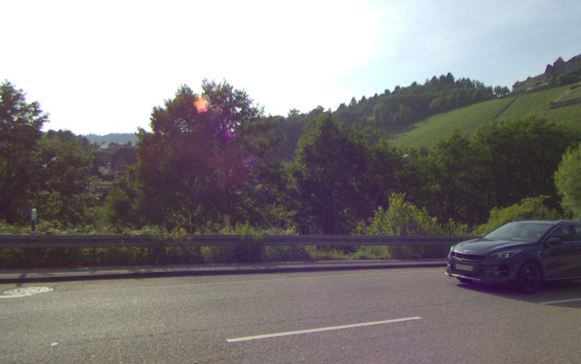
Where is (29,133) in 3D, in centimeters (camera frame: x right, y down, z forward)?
(-1314, -230, 2258)

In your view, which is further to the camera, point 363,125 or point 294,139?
point 363,125

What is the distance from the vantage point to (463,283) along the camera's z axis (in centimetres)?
946

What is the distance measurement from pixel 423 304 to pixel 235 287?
11.1 feet

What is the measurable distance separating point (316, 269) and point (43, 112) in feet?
66.3

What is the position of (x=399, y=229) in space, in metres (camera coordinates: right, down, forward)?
(3.81, 1.59, 15.61)

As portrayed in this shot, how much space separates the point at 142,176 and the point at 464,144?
148 feet

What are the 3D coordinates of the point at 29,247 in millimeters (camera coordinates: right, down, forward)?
(-6167, 1494, 10402)

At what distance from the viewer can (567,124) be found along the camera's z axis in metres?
70.1

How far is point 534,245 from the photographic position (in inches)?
375

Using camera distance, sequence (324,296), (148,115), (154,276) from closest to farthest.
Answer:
(324,296), (154,276), (148,115)

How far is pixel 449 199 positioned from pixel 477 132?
1267 centimetres

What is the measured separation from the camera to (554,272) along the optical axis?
962 centimetres

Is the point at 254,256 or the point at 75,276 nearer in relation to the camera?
the point at 75,276

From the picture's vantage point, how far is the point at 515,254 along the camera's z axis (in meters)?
9.54

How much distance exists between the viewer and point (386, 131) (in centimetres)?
4543

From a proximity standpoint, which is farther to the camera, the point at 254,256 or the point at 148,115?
the point at 148,115

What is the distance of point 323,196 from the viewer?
35440 millimetres

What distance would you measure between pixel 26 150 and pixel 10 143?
0.76m

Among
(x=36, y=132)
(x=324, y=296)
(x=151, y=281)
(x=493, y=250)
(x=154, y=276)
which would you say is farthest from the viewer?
(x=36, y=132)

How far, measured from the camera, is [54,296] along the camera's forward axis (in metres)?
7.08

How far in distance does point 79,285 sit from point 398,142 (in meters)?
42.5

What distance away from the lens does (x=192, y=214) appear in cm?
2835
